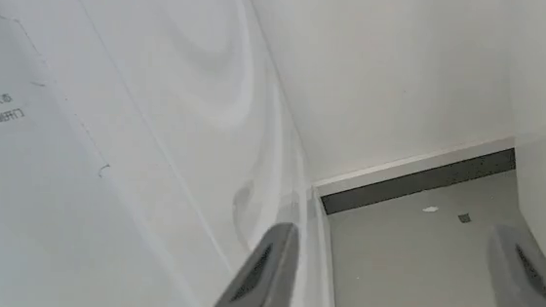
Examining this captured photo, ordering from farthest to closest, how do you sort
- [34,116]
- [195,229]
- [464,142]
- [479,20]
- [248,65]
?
1. [464,142]
2. [479,20]
3. [248,65]
4. [195,229]
5. [34,116]

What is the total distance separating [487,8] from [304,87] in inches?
11.34

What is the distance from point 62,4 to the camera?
0.741ft

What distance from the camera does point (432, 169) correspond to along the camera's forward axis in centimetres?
78.7

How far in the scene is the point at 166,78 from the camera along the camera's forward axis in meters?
0.31

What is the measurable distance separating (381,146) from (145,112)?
566 mm

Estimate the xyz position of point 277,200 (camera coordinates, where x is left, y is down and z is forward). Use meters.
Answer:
(-0.005, 0.048, 0.496)

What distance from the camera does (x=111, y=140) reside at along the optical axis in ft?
0.75

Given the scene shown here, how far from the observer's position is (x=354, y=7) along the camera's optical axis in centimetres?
68.5

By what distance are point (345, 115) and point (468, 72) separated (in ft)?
0.66

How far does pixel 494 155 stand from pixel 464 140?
6.2 cm

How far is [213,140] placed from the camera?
1.192 ft

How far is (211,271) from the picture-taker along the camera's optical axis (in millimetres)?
286

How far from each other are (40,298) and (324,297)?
391mm

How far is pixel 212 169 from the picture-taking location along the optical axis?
1.120 feet

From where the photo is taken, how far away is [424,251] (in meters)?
0.69

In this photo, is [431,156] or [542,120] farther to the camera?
[431,156]

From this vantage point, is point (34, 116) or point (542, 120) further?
point (542, 120)

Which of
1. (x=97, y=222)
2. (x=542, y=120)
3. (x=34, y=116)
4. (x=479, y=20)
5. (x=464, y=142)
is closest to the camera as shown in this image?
(x=34, y=116)

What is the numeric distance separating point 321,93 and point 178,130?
18.40 inches

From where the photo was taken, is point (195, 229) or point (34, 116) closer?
point (34, 116)

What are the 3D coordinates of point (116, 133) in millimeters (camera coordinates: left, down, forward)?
(68, -8, 236)

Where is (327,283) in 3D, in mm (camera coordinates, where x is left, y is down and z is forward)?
(-72, 179, 648)
